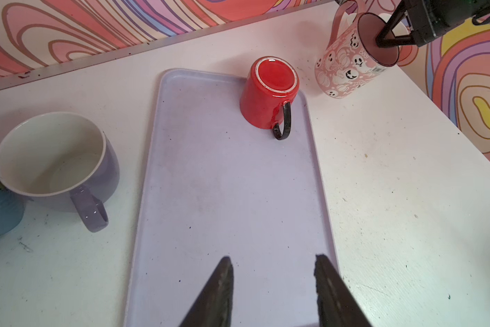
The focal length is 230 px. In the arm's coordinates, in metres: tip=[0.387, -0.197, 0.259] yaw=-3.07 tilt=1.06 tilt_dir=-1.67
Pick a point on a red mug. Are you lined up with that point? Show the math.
Red mug: at (266, 102)
Going straight down, the gripper lands at: (215, 289)
Error right in the picture ~ 0.041 m
Error up in the picture ~ 0.232 m
Picture right, in the arm's axes = (cos(yaw), sin(yaw)) = (cos(-3.07), sin(-3.07)) = (-0.997, -0.072)
Picture up, in the arm's axes = (-sin(yaw), cos(yaw)) = (0.072, -0.997)
Move = error right * picture right + error up * picture up = 0.041 * (-0.997, -0.072) + 0.232 * (0.072, -0.997) = (-0.024, -0.234) m
Goal = tip + move = (0.387, -0.197) + (-0.024, -0.234) = (0.363, -0.431) m
Distance to move = sqrt((-0.024)**2 + (-0.234)**2) = 0.235 m
Lined up (within 0.02 m)? 0.235 >= 0.02, so no
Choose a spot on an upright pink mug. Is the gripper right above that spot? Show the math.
Upright pink mug: at (343, 73)
Going straight down, the gripper lands at: (215, 289)
Error right in the picture ~ 0.158 m
Error up in the picture ~ 0.280 m
Picture right, in the arm's axes = (cos(yaw), sin(yaw)) = (cos(-3.07), sin(-3.07)) = (-0.997, -0.072)
Picture up, in the arm's axes = (-sin(yaw), cos(yaw)) = (0.072, -0.997)
Move = error right * picture right + error up * picture up = 0.158 * (-0.997, -0.072) + 0.280 * (0.072, -0.997) = (-0.137, -0.291) m
Goal = tip + move = (0.387, -0.197) + (-0.137, -0.291) = (0.250, -0.488) m
Distance to move = sqrt((-0.137)**2 + (-0.291)**2) = 0.322 m
Lined up (within 0.02 m)? 0.322 >= 0.02, so no
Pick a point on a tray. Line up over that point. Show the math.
Tray: at (220, 185)
Going straight down, the gripper lands at: (215, 289)
Error right in the picture ~ -0.008 m, after correcting for the viewing angle (in raw pixels, the point is right of the landing spot)
Error up in the picture ~ 0.124 m
Picture right, in the arm's axes = (cos(yaw), sin(yaw)) = (cos(-3.07), sin(-3.07)) = (-0.997, -0.072)
Picture up, in the arm's axes = (-sin(yaw), cos(yaw)) = (0.072, -0.997)
Move = error right * picture right + error up * picture up = -0.008 * (-0.997, -0.072) + 0.124 * (0.072, -0.997) = (0.017, -0.123) m
Goal = tip + move = (0.387, -0.197) + (0.017, -0.123) = (0.404, -0.320) m
Distance to move = sqrt(0.017**2 + (-0.123)**2) = 0.124 m
Already lined up (within 0.02 m)? 0.124 >= 0.02, so no
